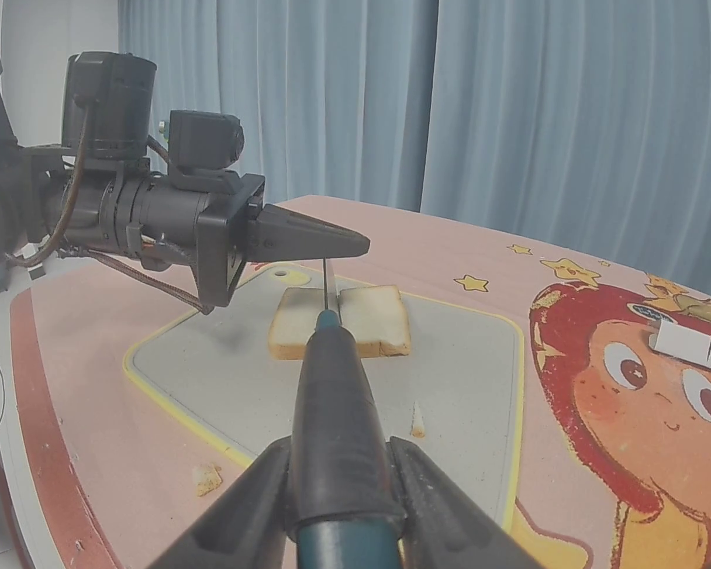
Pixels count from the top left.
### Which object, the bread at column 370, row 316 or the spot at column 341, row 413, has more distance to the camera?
The bread at column 370, row 316

